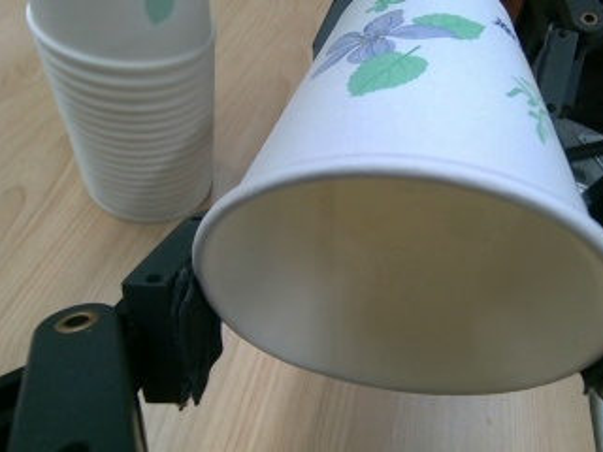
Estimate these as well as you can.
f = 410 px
Operator: What depth does the camera see pixel (34, 230) at?
Robot: 9 inches
Operator: Looking at this photo, is pixel (556, 57) farther from the camera than pixel (29, 253)?
Robot: No
Operator: How far away from the viewer does pixel (93, 136) sit?
Robot: 8 inches
Operator: is pixel (353, 326) more distant from the lens than pixel (179, 68)
Robot: No
Operator: How far does the camera sit from pixel (174, 336)?
Robot: 3 inches
Operator: Distance from pixel (174, 336) to pixel (93, 136)?
Robot: 6 inches
